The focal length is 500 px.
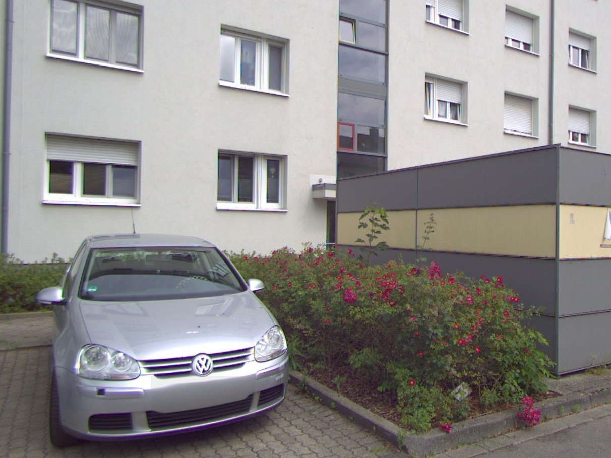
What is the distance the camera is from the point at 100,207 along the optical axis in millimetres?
10721

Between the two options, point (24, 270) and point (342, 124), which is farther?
point (342, 124)

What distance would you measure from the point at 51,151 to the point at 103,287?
618 centimetres

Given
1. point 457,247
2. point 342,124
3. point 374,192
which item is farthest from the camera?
point 342,124

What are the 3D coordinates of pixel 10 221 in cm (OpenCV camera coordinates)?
(-552, -14, 1006)

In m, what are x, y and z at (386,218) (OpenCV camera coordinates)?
(1.21, -0.15, 7.25)

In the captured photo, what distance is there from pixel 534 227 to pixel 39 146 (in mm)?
9515

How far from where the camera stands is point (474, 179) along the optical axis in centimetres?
569

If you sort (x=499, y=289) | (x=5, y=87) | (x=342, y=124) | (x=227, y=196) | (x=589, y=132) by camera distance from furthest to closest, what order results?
(x=589, y=132) > (x=342, y=124) > (x=227, y=196) > (x=5, y=87) > (x=499, y=289)

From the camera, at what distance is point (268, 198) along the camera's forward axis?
12.7m

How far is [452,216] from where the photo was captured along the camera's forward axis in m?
6.02

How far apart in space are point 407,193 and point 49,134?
25.0 ft

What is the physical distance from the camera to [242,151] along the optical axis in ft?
40.4

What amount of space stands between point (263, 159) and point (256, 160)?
0.88ft

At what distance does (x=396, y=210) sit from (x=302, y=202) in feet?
19.1

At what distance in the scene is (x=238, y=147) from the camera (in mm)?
12054

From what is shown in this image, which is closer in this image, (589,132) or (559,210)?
(559,210)

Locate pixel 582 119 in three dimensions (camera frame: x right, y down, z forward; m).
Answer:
(10.79, -4.12, 18.21)

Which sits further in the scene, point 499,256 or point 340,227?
point 340,227

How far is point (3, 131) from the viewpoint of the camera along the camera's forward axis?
9.90 m

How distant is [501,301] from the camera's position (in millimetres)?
5267

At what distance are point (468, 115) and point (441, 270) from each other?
11.0 metres

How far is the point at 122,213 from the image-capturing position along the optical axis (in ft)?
35.8
